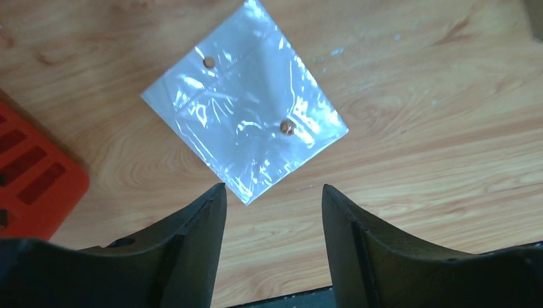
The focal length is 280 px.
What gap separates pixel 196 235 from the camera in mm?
93

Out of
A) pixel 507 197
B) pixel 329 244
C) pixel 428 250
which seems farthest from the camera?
pixel 507 197

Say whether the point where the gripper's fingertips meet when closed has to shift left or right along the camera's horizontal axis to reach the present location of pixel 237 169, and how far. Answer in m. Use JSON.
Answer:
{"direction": "left", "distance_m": 0.028}

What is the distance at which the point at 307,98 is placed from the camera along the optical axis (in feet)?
0.616

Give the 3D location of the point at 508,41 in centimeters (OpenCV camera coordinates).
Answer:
(14.8, -7.4, 17.5)

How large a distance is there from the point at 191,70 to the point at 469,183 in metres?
0.229

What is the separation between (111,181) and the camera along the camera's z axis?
21.3cm

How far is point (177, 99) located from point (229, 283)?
181 millimetres

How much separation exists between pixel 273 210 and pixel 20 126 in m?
0.181

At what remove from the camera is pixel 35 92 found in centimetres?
18.2

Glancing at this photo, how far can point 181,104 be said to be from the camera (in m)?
0.188

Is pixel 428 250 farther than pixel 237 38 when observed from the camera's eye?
No

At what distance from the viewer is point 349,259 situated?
0.094 meters

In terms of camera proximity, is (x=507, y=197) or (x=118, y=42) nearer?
(x=118, y=42)

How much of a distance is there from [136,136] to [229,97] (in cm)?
7.5

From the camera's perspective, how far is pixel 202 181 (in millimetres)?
215

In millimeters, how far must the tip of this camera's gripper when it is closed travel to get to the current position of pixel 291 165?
62

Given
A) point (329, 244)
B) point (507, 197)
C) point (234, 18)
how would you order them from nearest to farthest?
point (329, 244) → point (234, 18) → point (507, 197)

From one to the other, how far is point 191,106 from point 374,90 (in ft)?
0.410

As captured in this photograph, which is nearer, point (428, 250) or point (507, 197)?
point (428, 250)

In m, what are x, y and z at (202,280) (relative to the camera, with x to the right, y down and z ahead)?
(-0.027, 0.045, 0.101)

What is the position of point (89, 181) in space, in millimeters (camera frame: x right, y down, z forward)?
(-137, 18, 200)

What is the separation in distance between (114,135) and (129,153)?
1.6 cm

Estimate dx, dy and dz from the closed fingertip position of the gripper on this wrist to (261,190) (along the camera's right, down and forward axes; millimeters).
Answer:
(-10, 9, 69)

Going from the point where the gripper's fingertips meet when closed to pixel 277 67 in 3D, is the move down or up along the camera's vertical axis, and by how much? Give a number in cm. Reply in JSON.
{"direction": "up", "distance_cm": 7.5}

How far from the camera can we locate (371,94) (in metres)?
0.189

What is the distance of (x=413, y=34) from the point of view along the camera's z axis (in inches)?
6.79
